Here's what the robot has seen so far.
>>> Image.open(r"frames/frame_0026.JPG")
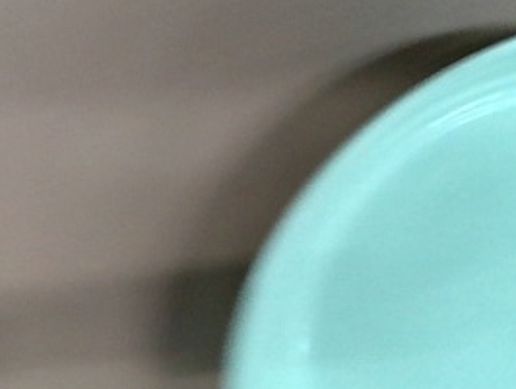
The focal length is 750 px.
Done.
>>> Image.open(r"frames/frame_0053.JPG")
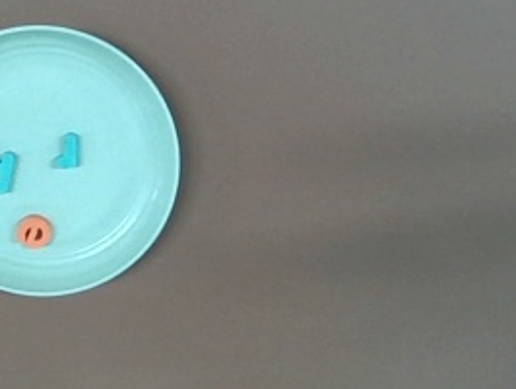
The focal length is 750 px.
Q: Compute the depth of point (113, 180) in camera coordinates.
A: 55.4cm.
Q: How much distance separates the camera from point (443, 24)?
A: 57.4cm.
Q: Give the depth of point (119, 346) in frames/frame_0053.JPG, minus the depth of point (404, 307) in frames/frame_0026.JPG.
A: 35.9cm.
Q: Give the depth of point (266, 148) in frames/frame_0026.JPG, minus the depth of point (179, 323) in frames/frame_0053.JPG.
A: -38.6cm.
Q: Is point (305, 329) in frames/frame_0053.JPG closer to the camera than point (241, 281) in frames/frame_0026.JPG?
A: No.
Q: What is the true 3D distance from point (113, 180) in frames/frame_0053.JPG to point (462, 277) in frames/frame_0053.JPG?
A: 28.8cm.
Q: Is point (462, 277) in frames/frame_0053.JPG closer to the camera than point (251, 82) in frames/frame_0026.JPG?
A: No.
